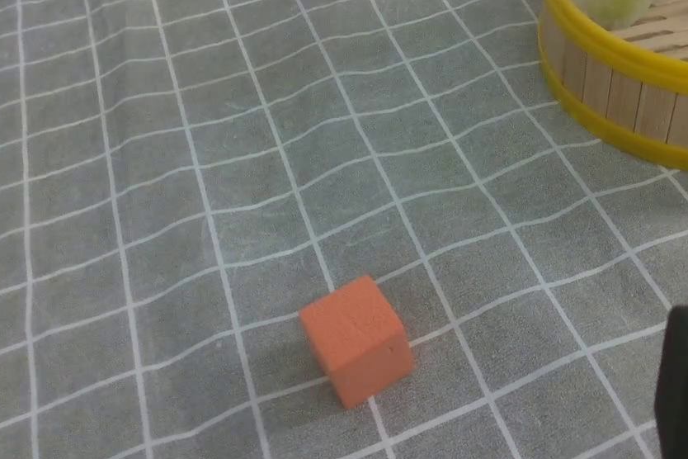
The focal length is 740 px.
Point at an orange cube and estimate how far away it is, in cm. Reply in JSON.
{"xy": [353, 328], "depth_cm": 31.5}
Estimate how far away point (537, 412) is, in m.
0.321
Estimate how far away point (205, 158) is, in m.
0.445
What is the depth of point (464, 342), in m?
0.347
